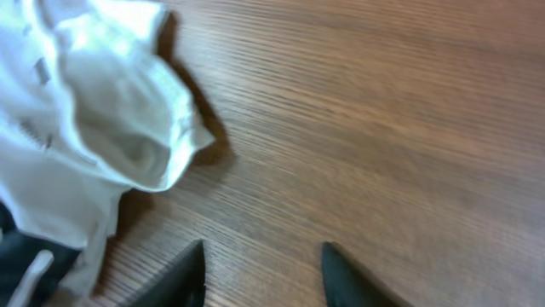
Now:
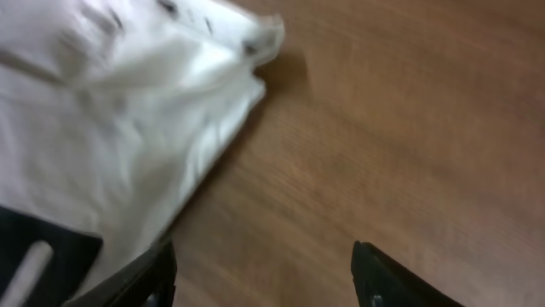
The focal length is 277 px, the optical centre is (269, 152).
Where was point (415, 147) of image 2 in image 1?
[310, 14]
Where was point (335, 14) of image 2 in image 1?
out of view
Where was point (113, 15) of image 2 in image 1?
out of view
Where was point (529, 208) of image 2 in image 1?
[433, 37]
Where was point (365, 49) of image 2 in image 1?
out of view
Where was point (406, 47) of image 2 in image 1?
out of view
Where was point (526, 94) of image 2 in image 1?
out of view
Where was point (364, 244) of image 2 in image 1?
on the gripper
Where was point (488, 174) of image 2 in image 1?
[386, 16]
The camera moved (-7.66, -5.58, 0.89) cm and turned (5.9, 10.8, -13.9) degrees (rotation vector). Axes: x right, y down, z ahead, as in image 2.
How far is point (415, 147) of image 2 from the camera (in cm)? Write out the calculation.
Match in image 1: (310, 14)
Lens distortion: small
Corrected for the turn = (310, 14) rotated by (-5.9, -10.8, 13.9) degrees = (284, 57)
Parallax in x = 284 - 415 = -131 px
Pixels from centre = 284 - 269 = 15 px
Depth = (focal length * move right - pixels from centre * move ahead) / parallax = (277 * (-7.66) - 15 * 0.89) / (-131) = (-2121.82 - 13.35) / (-131) = -2135.17 / (-131) = 16.3 cm
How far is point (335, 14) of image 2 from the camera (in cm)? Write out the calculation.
Match in image 1: out of view, so can't triangulate
Estimated depth ~ 18.0 cm
